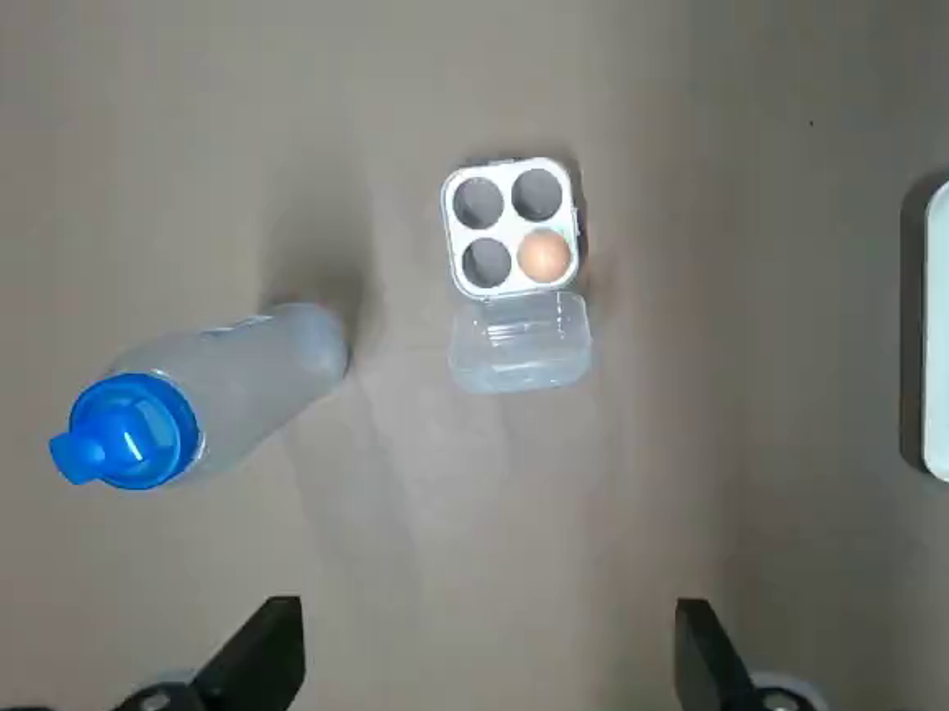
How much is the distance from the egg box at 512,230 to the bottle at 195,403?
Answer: 0.271 meters
